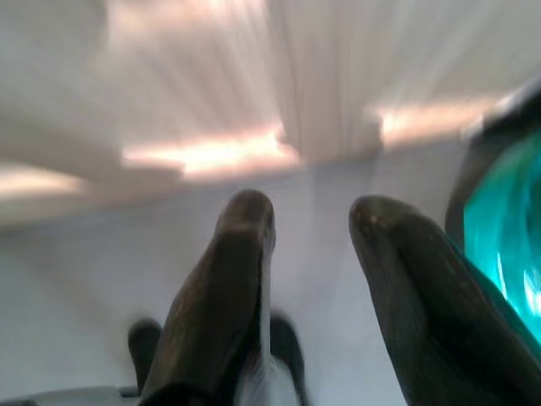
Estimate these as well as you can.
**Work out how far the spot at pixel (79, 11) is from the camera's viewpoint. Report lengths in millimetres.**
It's roughly 161 mm from the lens.

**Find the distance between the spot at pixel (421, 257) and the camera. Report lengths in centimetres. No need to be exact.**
7 cm.

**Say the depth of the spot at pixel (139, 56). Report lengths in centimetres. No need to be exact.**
That's 21 cm.

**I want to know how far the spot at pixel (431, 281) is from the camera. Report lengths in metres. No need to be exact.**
About 0.06 m from the camera.

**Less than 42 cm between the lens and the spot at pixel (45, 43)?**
yep

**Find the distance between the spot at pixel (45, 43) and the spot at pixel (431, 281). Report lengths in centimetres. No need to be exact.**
~20 cm

